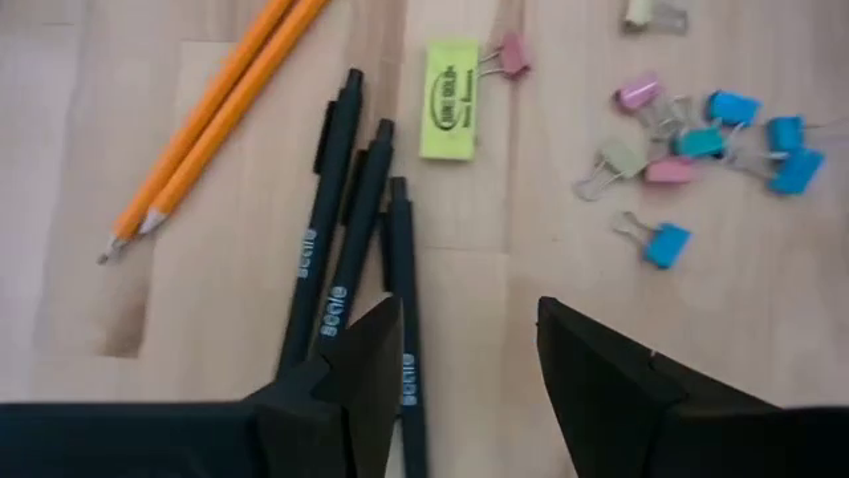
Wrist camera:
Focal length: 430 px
Prompt: Report the horizontal and vertical correction that brings the gripper in line with the slim black pen at <395, 227>. Use cm.
Response: 2.2 cm to the left / 0.4 cm up

Prompt: For the TCP to reach the pencil at <243, 53>, what translation is needed in the TCP frame (cm)?
Response: 8.5 cm to the left / 6.6 cm up / 9.2 cm forward

Prompt: Camera distance of the slim black pen at <395, 227> (cm)?
Response: Around 16.0 cm

Prompt: Vertical misalignment, gripper frame, to the eraser at <449, 118>: how much and which way (cm)?
Response: 4.2 cm up

